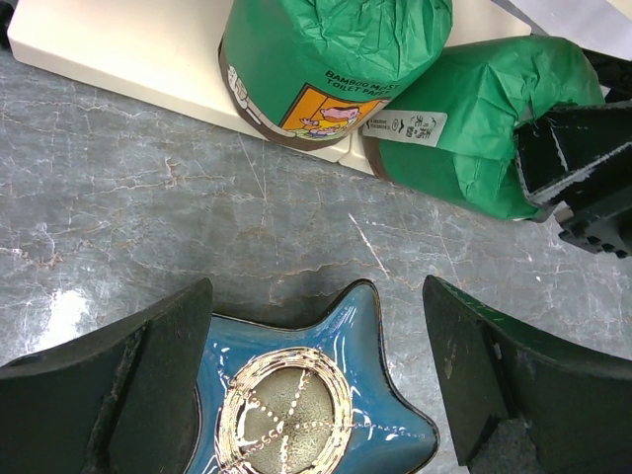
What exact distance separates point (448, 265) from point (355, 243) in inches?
4.29

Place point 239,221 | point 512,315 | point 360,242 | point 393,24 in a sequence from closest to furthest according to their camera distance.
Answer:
1. point 393,24
2. point 239,221
3. point 360,242
4. point 512,315

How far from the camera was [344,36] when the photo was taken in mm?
181

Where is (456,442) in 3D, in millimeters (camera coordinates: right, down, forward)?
(40, 61, 114)

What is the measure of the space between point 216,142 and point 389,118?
0.129 meters

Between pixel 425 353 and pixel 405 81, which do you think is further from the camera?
pixel 425 353

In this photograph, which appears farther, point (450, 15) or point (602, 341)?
point (602, 341)

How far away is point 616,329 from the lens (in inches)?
19.44

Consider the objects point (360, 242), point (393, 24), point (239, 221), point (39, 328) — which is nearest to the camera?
point (393, 24)

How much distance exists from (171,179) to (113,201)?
4.1cm

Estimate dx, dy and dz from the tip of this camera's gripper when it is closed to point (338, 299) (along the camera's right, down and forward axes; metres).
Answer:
(0.014, 0.025, 0.129)

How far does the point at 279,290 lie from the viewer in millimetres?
297

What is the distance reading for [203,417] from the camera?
0.766ft

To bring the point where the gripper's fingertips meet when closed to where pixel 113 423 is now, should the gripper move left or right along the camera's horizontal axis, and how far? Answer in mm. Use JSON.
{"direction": "left", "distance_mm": 41}

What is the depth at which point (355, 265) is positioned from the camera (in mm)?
331

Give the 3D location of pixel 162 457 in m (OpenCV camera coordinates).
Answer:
(-0.042, 0.058, 0.102)

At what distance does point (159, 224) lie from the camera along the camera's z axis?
10.45 inches

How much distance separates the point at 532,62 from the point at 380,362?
8.44 inches

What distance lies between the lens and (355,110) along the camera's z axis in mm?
228

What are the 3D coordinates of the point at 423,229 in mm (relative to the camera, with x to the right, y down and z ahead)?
(98, -9, 372)

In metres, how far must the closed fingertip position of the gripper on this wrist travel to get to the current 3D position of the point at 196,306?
0.045

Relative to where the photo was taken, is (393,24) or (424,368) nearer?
(393,24)

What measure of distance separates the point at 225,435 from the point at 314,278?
0.420ft

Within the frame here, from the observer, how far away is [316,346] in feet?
0.929

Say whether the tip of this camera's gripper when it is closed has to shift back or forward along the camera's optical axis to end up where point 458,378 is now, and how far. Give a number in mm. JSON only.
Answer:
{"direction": "back", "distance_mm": 38}

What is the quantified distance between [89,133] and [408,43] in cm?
20.9

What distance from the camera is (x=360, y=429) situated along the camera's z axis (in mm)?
296
